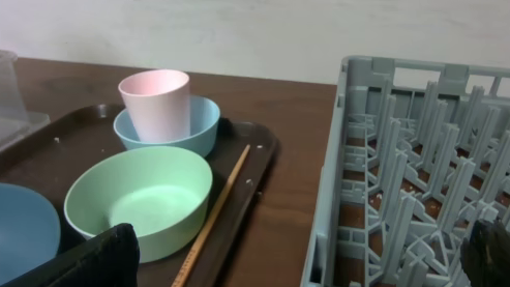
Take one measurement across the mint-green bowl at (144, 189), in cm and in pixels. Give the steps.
Actual size ≈ 11.7 cm
Edge pixels: (85, 172), (202, 222)
Apparent size = √((202 - 85)² + (222 - 172)²) = 127 px
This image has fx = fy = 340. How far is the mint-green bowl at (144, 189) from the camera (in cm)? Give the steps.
Distance = focal length · actual size / apparent size = 340 · 11.7 / 127 = 31.3 cm
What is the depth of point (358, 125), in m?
0.46
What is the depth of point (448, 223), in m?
0.29
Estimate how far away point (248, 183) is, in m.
0.36
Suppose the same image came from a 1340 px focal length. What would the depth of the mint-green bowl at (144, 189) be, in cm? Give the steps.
Distance = focal length · actual size / apparent size = 1340 · 11.7 / 127 = 123.4 cm
